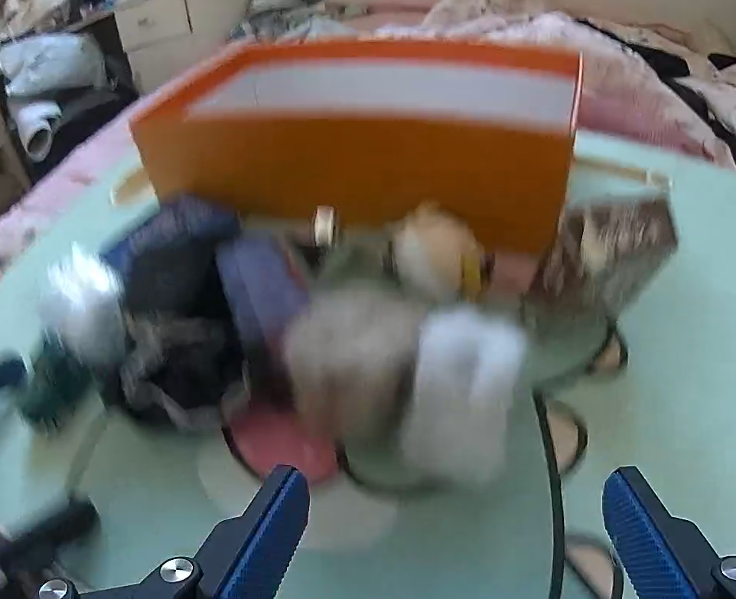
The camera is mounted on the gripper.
The camera is separated from point (472, 172) by 19.1 cm.
Checking point (164, 590) against point (486, 420), the farther from the camera turns out to be point (486, 420).
Comparing point (70, 184) and point (674, 302), the more distant object is point (70, 184).
Looking through the camera, point (311, 536) is about 13.0 cm away.
By my estimate, point (337, 538) is 12.9 cm from the camera.
The direct distance between point (311, 536) and point (70, 184) works out to 100.4 cm.
